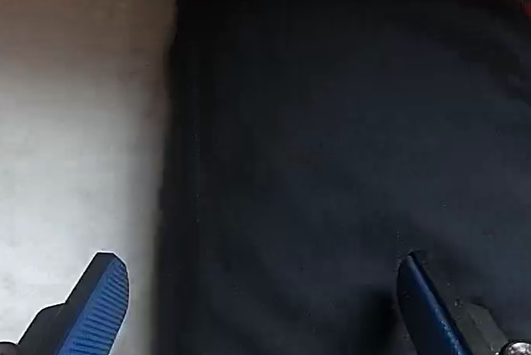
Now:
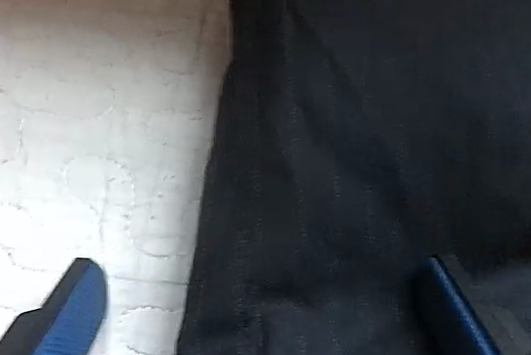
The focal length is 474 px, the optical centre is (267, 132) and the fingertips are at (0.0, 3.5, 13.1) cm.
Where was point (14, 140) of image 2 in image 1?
[2, 180]
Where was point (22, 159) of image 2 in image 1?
[11, 199]
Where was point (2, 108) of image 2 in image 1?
out of view
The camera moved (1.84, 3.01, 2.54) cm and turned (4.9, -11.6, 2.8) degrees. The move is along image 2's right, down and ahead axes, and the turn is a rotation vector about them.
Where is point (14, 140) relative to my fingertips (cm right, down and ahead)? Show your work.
Match in image 1: (2, 180)
Lens distortion: large, but it has little effect on this depth
Corrected for the turn = (2, 180) rotated by (-4.9, 11.6, -2.8) degrees = (117, 225)
Disparity in x = 117 − 14 = 103 px
Pixels from centre = 117 − 267 = -150 px
Depth = (focal length × move right − pixels from centre × move ahead) / disparity = (474 × 1.84 − (-150) × 2.54) / 103 = (872.16 − (-381)) / 103 = 1253.16 / 103 = 12.2 cm
Right of the camera ≈ -7.3 cm
Down from the camera ≈ 0.2 cm
From the fingertips = (right, down, depth) − fingertips = (-7.3, 0.2, 12.2) − (0.0, 3.5, 13.1) = (-7.3, -3.3, -0.9) cm
Is that point where the fingertips would close? no
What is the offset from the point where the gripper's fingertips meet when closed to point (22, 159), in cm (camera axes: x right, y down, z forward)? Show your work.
Match in image 1: (11, 199)
Lens distortion: large, but it has little effect on this depth
Corrected for the turn = (11, 199) rotated by (-4.9, 11.6, -2.8) degrees = (125, 243)
Disparity in x = 125 − 22 = 103 px
Pixels from centre = 125 − 267 = -142 px
Depth = (focal length × move right − pixels from centre × move ahead) / disparity = (474 × 1.84 − (-142) × 2.54) / 103 = (872.16 − (-360.68)) / 103 = 1232.84 / 103 = 12.0 cm
Right of the camera ≈ -6.9 cm
Down from the camera ≈ 0.7 cm
From the fingertips = (right, down, depth) − fingertips = (-6.9, 0.7, 12.0) − (0.0, 3.5, 13.1) = (-6.9, -2.8, -1.1) cm
Is that point where the fingertips would close? no
